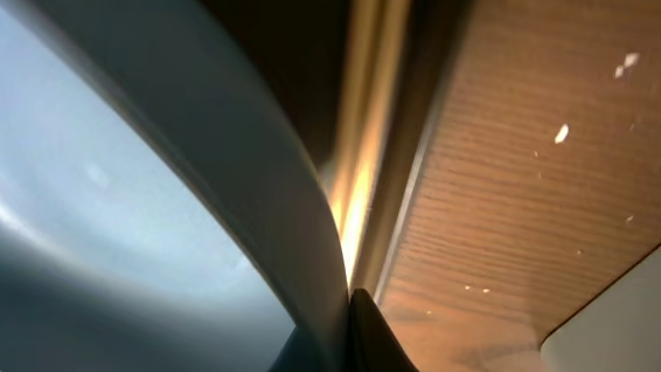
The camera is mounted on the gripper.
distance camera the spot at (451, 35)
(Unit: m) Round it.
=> 0.12
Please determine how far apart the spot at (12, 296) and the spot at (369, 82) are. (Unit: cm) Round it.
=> 17
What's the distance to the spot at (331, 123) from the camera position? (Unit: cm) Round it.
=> 14
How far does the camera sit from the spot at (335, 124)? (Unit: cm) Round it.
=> 14
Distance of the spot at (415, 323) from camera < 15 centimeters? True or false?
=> False.
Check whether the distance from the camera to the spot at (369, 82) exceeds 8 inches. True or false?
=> False.
